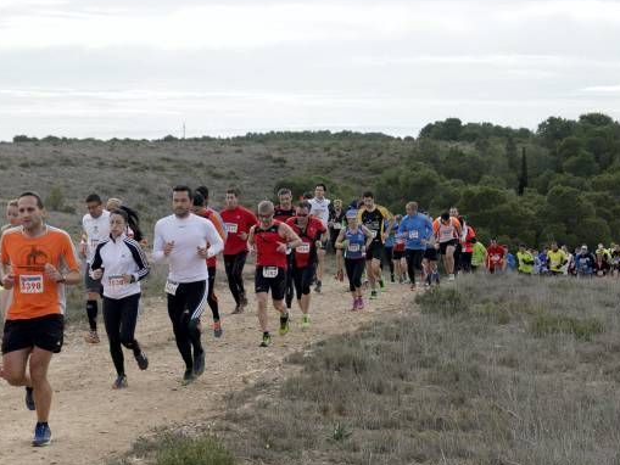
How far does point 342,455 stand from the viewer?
8.12 m

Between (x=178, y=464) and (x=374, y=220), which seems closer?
(x=178, y=464)

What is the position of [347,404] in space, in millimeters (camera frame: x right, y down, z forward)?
(368, 1676, 9906)

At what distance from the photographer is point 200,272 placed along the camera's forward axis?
11.3m

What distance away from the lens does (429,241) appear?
19.7m

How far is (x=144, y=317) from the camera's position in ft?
56.3

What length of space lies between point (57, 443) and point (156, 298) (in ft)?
34.7

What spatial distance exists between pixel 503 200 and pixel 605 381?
49.6 meters

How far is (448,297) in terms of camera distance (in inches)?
674

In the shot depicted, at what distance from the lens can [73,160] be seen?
70646 millimetres

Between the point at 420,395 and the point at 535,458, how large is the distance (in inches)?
107

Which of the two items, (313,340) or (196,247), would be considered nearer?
(196,247)

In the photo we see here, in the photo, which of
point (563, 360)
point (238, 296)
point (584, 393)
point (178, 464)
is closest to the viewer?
point (178, 464)

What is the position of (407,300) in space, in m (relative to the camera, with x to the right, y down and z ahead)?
(1.76, 1.22, 18.34)

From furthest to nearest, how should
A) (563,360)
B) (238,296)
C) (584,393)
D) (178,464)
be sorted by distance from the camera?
(238,296) → (563,360) → (584,393) → (178,464)

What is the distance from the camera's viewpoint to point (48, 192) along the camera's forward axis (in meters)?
51.9

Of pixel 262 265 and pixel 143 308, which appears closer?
pixel 262 265

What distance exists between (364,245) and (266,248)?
13.5 feet

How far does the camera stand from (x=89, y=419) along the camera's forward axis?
9.96 metres

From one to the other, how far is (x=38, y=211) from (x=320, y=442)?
3.10 m

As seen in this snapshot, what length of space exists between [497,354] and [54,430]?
18.0ft

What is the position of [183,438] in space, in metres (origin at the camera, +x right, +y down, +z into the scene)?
(-1.04, 1.71, 8.49)

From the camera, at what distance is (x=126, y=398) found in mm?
10869
